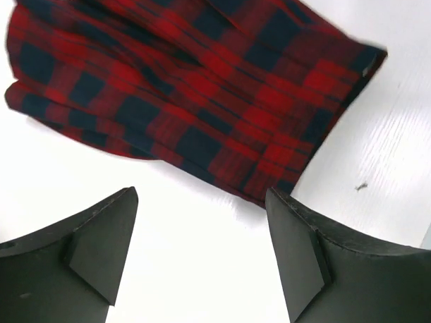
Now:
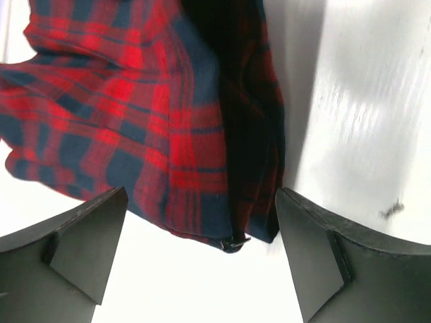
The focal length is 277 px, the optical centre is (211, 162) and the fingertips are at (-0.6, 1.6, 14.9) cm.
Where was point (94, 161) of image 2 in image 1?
[164, 129]
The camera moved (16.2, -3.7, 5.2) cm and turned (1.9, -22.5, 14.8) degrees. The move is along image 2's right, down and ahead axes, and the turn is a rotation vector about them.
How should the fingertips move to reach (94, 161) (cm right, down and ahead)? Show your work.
Same point in image 1: (164, 129)
Lens distortion: small
With the camera's turn undone = (164, 129) rotated by (-1.9, 22.5, -14.8) degrees = (267, 137)
Shift in x = 267 - 94 = 173 px
Pixels from centre = 267 - 211 = 56 px
Depth = (focal length * move right - pixels from centre * move ahead) / shift = (277 * 16.2 - 56 * 5.2) / 173 = (4487.4 - 291.2) / 173 = 4196.2 / 173 = 24.3 cm
Right of the camera = (x - centre x) * depth / focal length = (94 - 211) * 24.3 / 277 = -10.3 cm
Down from the camera = (y - centre y) * depth / focal length = (161 - 162) * 24.3 / 277 = -0.1 cm
Offset = (right, down, depth) - fingertips = (-10.3, -0.1, 24.3) - (-0.6, 1.6, 14.9) = (-9.7, -1.7, 9.4) cm
Between the fingers? no
